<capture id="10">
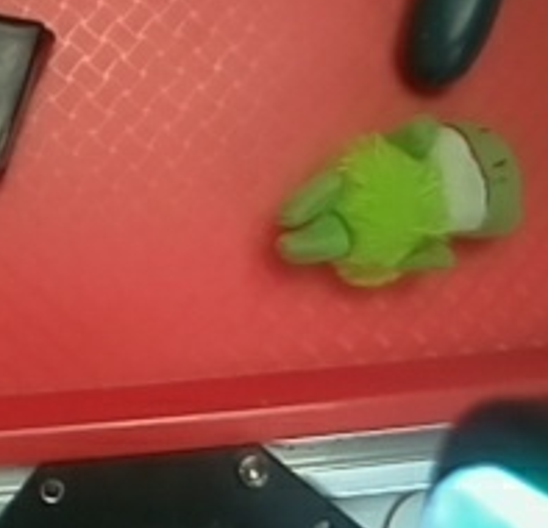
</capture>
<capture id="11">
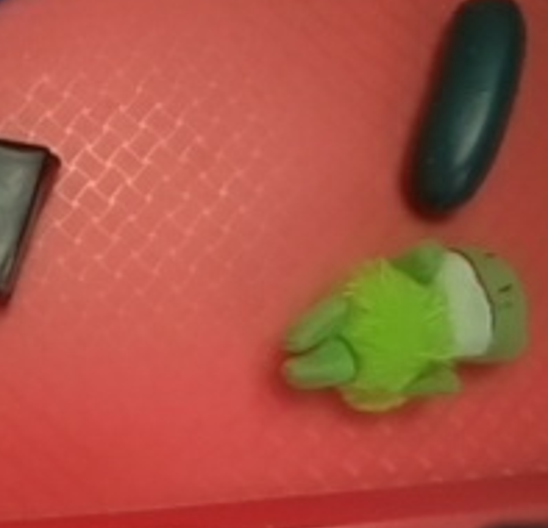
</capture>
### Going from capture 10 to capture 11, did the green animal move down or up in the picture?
down

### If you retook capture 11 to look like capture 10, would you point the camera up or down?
down

